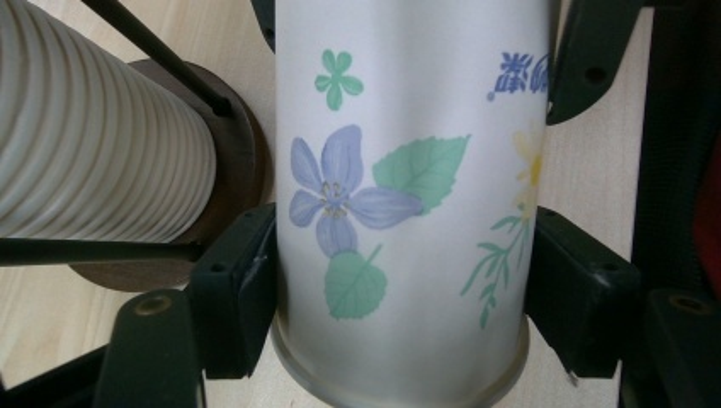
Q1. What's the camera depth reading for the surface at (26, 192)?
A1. 8.8 cm

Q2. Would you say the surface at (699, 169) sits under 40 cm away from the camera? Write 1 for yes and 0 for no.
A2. 1

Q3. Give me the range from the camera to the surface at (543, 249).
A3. 7.3 cm

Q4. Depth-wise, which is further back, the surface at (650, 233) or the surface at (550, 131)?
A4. the surface at (650, 233)

